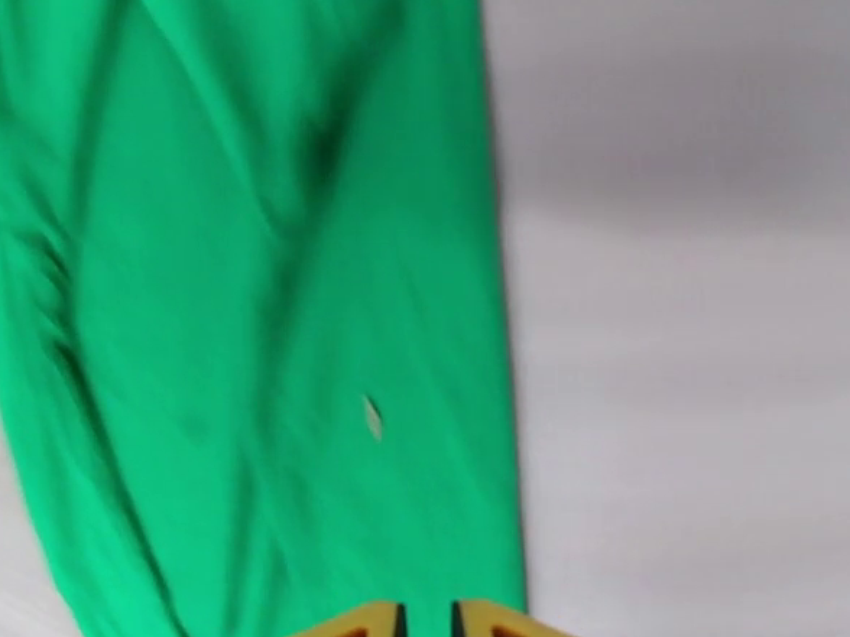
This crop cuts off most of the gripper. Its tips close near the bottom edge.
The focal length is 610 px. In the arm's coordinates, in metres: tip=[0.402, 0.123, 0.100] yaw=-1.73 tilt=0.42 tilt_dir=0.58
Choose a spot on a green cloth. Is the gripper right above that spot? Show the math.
Green cloth: pixel (232, 230)
Going straight down, the gripper lands at: (534, 444)
Offset right in the image ≈ -0.093 m
Offset up in the image ≈ 0.061 m
Image right, in the arm's axes = (cos(yaw), sin(yaw)) = (cos(-1.73), sin(-1.73)) = (-0.159, -0.987)
Image up, in the arm's axes = (-sin(yaw), cos(yaw)) = (0.987, -0.159)
Move = offset right × image right + offset up × image up = -0.093 × (-0.159, -0.987) + 0.061 × (0.987, -0.159) = (0.075, 0.082) m
New position = tip + move = (0.402, 0.123) + (0.075, 0.082) = (0.477, 0.205) m
Length of the move = √(0.075² + 0.082²) = 0.111 m
Lined up (within 0.02 m)? 0.111 ≥ 0.02, so no
